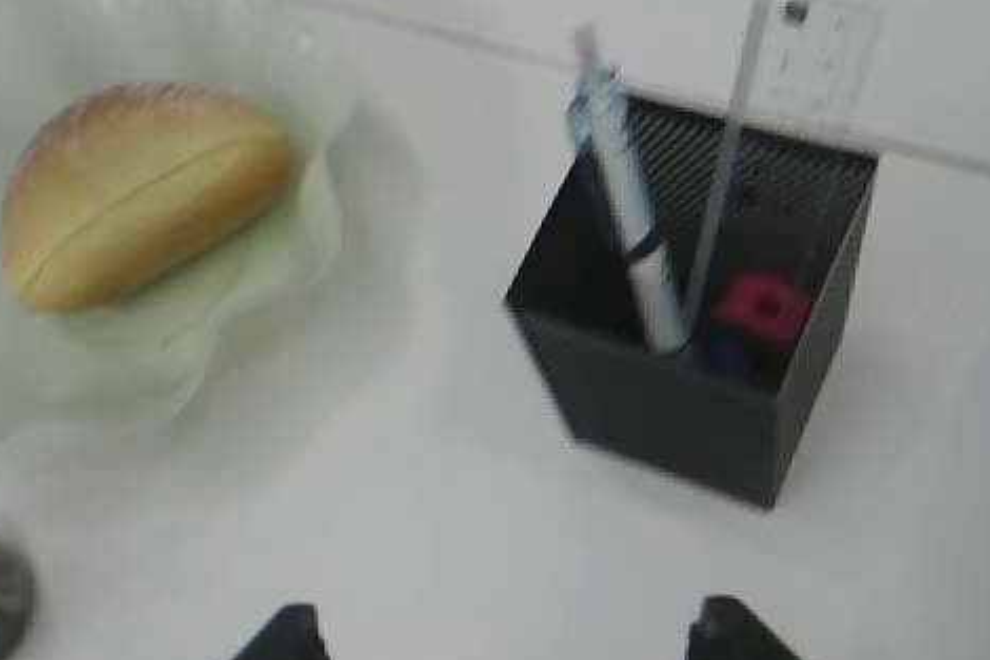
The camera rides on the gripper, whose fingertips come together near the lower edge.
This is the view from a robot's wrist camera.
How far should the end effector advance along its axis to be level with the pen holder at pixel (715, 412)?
Close to 138 millimeters.
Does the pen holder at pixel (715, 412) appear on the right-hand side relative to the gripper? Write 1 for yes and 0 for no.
1
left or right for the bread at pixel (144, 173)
left
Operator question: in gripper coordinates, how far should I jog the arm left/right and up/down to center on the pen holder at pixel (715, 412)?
Shift 57 millimeters right and 35 millimeters down.
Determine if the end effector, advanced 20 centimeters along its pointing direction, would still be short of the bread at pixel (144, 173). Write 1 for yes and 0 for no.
1
